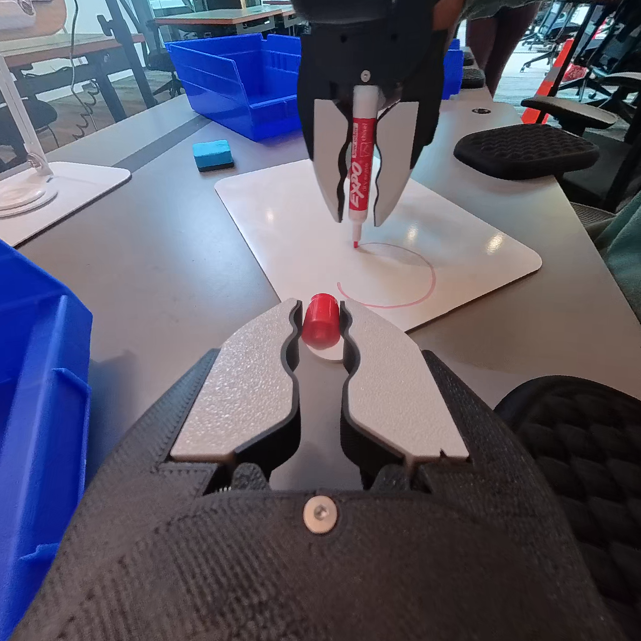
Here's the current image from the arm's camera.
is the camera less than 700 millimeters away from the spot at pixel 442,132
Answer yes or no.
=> Yes
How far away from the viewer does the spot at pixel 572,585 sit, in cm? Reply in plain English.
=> The estimated depth of the spot at pixel 572,585 from the camera is 4.5 centimeters.
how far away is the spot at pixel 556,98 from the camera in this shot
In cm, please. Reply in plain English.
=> From the viewpoint of this photo, the spot at pixel 556,98 is 79.9 centimeters away.
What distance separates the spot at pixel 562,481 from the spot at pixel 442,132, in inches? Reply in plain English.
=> distance from the spot at pixel 562,481 to the spot at pixel 442,132 is roughly 20.8 inches
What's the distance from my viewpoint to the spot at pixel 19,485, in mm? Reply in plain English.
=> Along the camera's viewing axis, the spot at pixel 19,485 is 103 millimeters out.
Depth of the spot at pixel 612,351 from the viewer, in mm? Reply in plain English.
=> The estimated depth of the spot at pixel 612,351 from the camera is 191 millimeters.
